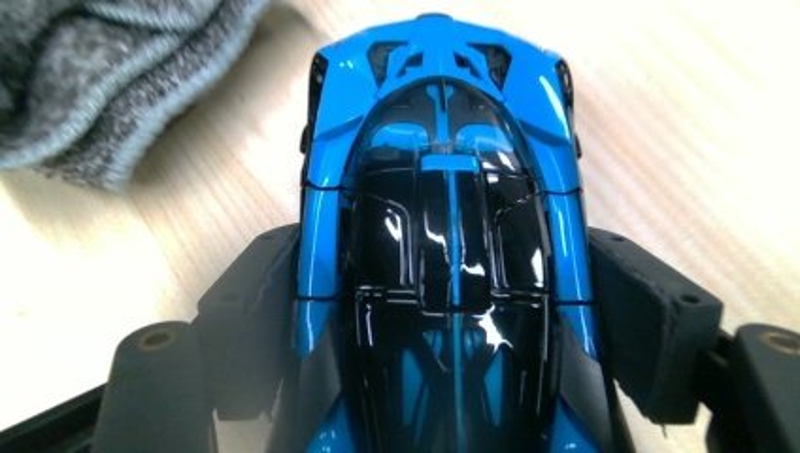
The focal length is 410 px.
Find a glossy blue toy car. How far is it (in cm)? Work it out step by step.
Position in the image: (442, 276)
Opposite edges: (302, 233), (583, 233)
Span in the image = 583 - 302 = 281 px
Physical span ≈ 5.4 cm
Distance = focal length × physical span / span in the image = 410 × 5.4 / 281 = 7.9 cm
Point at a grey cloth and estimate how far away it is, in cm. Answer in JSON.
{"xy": [110, 61], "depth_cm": 11.0}
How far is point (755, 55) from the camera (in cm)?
13.0
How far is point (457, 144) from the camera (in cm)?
8.1
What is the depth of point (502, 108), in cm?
8.5
